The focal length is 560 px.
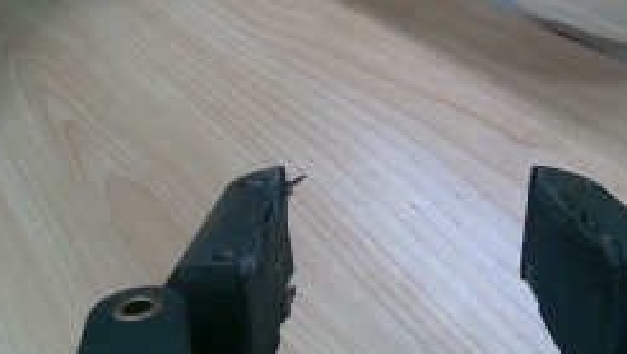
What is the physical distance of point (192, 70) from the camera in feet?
0.99

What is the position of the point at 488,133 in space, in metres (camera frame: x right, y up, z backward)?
(0.069, 0.017, -0.215)

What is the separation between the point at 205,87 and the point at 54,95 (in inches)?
4.01

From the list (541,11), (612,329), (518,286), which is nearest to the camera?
(612,329)

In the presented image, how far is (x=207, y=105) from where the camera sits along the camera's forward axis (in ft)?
0.93

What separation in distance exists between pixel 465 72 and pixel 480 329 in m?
0.11

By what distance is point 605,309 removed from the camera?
0.234 ft

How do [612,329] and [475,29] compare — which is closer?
[612,329]

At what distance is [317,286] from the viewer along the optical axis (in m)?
0.20

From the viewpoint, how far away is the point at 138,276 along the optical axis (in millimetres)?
236

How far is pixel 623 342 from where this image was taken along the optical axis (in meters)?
0.07

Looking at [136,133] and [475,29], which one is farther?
[136,133]

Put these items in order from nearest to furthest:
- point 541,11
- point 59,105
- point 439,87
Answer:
point 541,11, point 439,87, point 59,105

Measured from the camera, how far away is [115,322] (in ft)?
0.23

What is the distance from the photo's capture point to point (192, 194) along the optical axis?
252mm

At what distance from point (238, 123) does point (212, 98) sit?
0.03m

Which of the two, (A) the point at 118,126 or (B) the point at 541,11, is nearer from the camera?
(B) the point at 541,11

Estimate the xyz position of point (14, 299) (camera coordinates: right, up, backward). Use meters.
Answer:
(-0.130, -0.054, -0.254)

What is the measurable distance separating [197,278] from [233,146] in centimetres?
19.1

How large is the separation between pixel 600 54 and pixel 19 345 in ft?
0.88

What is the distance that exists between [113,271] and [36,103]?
5.72 inches

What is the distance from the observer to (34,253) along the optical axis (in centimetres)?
26.5

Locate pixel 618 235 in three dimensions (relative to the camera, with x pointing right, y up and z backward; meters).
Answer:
(0.042, -0.008, -0.073)
